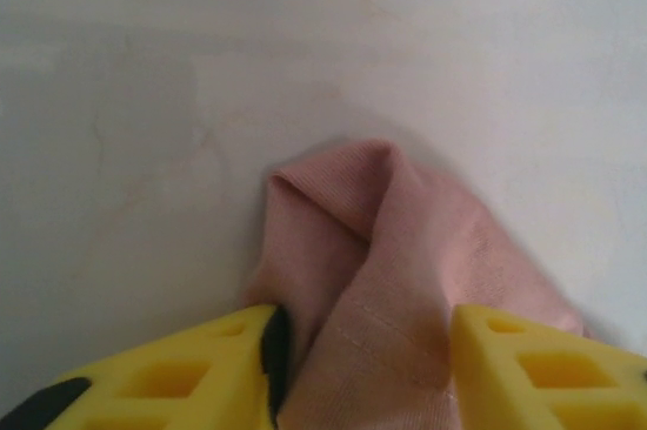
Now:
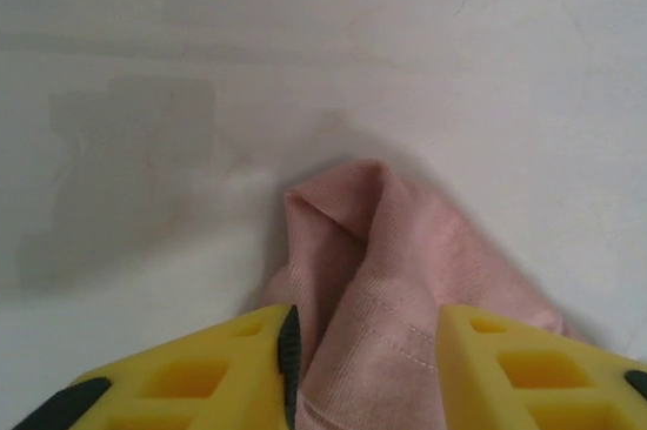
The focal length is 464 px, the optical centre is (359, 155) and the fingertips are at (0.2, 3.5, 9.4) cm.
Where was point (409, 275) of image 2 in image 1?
[421, 275]
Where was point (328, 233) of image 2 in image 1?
[322, 225]
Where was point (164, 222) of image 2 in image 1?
[115, 207]
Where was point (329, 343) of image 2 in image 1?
[322, 350]
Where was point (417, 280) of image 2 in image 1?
[429, 281]
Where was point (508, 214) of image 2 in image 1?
[530, 206]
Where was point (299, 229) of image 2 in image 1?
[286, 219]
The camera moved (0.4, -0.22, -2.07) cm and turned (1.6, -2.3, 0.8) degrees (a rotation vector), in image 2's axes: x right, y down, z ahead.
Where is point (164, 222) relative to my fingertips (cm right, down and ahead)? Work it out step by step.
Same point in image 1: (115, 207)
Lens distortion: small
With the camera's turn undone = (115, 207) rotated by (-1.6, 2.3, -0.8) degrees = (138, 222)
Parallax in x = 138 - 164 = -26 px
Pixels from centre = 138 - 359 = -221 px
Depth = (focal length * move right - pixels from centre * move ahead) / parallax = (464 * 0.4 - (-221) * (-2.07)) / (-26) = (185.6 - 457.47) / (-26) = -271.87 / (-26) = 10.5 cm
Right of the camera = (x - centre x) * depth / focal length = (164 - 359) * 10.5 / 464 = -4.4 cm
Down from the camera = (y - centre y) * depth / focal length = (222 - 155) * 10.5 / 464 = 1.5 cm
Offset = (right, down, depth) - fingertips = (-4.4, 1.5, 10.5) - (0.2, 3.5, 9.4) = (-4.6, -2.0, 1.1) cm
Between the fingers? no
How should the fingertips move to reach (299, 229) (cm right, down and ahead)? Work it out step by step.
Same point in image 1: (286, 219)
Lens distortion: small
With the camera's turn undone = (286, 219) rotated by (-1.6, 2.3, -0.8) degrees = (306, 233)
Parallax in x = 306 - 299 = 7 px, too small to triangulate
Depth: about 11.7 cm
Right of the camera = (x - centre x) * depth / focal length = (299 - 359) * 11.7 / 464 = -1.5 cm
Down from the camera = (y - centre y) * depth / focal length = (229 - 155) * 11.7 / 464 = 1.9 cm
Offset = (right, down, depth) - fingertips = (-1.5, 1.9, 11.7) - (0.2, 3.5, 9.4) = (-1.7, -1.6, 2.3) cm
Between the fingers? no
